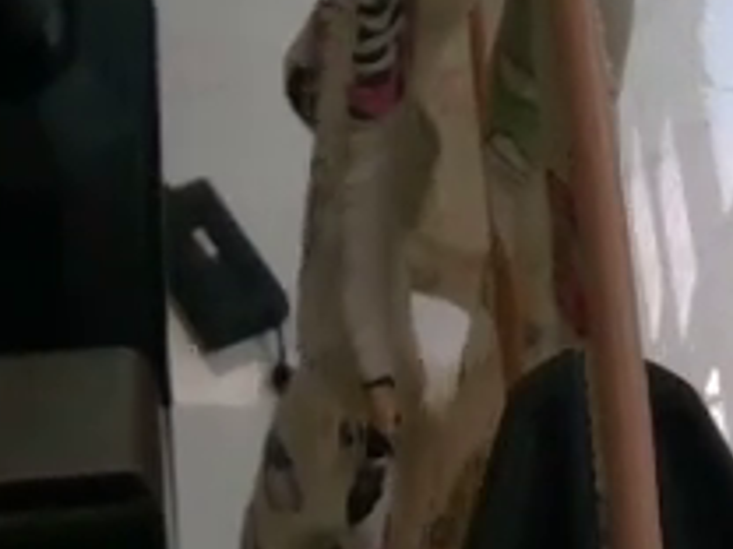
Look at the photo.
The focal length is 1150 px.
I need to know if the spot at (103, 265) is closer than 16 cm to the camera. No
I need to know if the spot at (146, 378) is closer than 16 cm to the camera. No
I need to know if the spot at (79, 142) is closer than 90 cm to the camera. Yes
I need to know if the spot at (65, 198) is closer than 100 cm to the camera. Yes
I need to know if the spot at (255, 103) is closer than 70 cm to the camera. No
